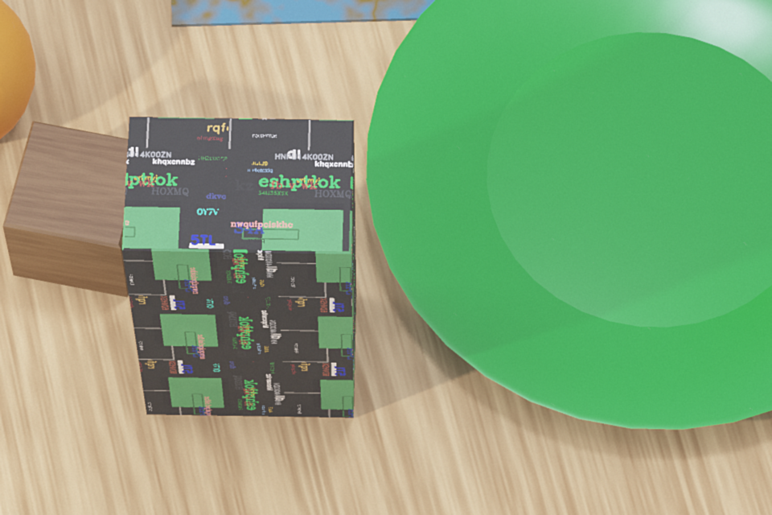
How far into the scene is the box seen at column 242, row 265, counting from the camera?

1.49 meters

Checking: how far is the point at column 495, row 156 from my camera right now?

1.69 meters

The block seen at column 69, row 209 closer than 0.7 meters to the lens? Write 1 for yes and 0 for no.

0

